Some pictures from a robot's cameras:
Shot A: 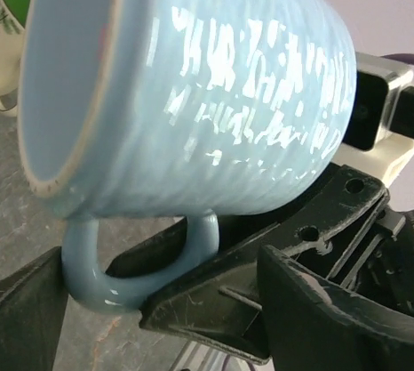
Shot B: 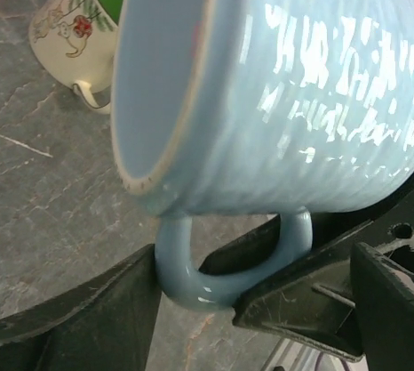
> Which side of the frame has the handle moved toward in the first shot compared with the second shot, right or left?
left
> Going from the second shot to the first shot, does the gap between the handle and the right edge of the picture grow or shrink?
grow
